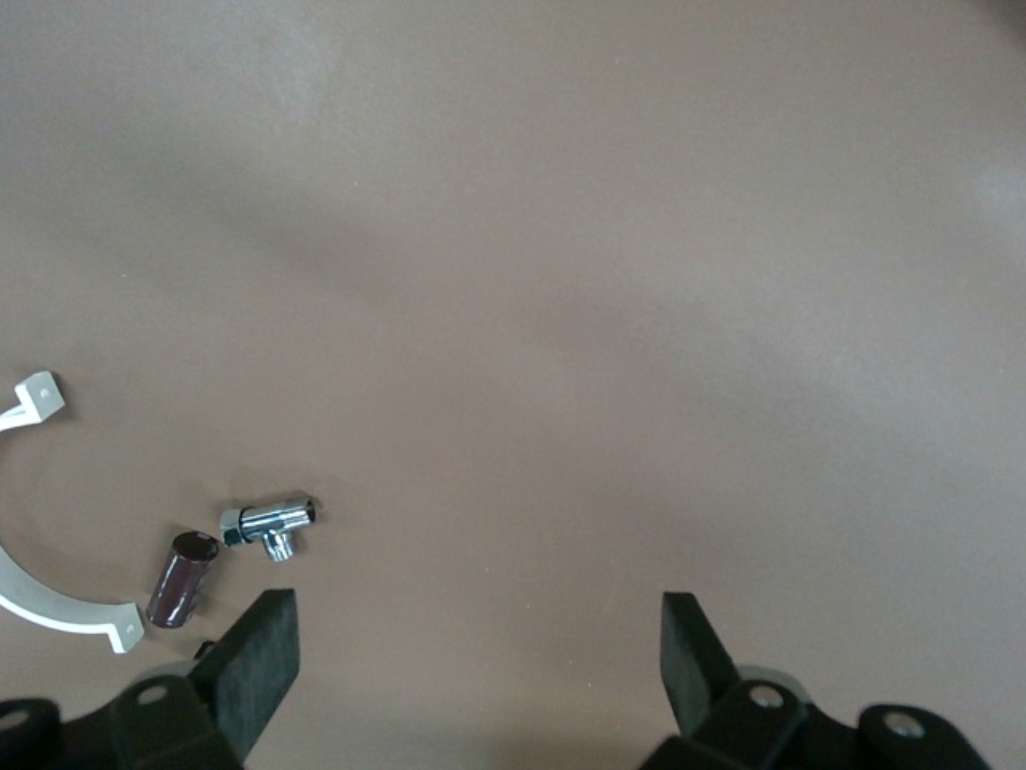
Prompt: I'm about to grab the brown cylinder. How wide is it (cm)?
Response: Approximately 3cm

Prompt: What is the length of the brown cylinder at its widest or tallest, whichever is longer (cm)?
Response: Approximately 7cm

